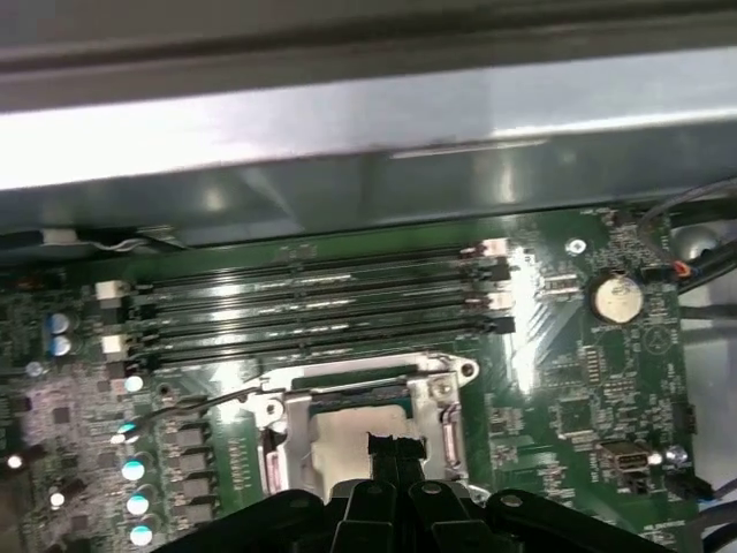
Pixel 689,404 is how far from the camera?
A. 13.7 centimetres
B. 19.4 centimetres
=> B.
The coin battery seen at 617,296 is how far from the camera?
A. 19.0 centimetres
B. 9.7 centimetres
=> A.
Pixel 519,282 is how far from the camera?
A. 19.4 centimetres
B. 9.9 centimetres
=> A.
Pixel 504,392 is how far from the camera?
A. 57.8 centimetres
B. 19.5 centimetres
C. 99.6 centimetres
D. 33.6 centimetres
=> B.
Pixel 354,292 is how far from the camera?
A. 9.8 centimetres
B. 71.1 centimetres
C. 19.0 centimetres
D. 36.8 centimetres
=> C.
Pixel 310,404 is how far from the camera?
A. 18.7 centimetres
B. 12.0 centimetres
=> A.
